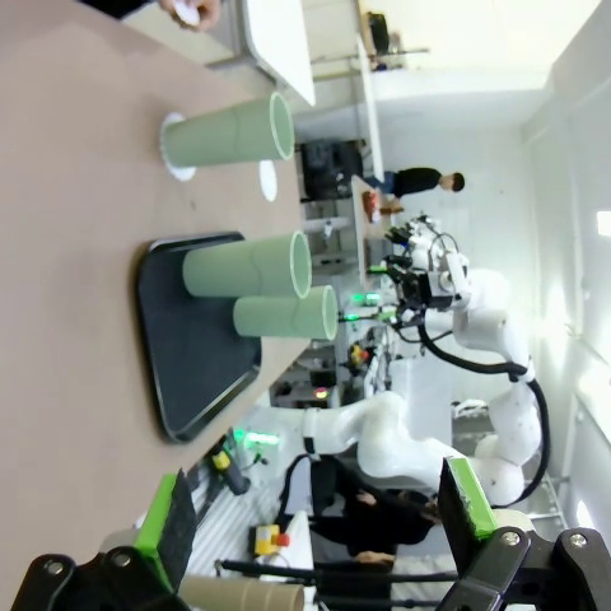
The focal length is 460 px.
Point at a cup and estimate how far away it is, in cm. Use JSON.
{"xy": [273, 266], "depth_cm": 56.8}
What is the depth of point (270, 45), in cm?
105.5
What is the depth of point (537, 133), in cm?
419.1
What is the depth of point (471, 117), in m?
4.17
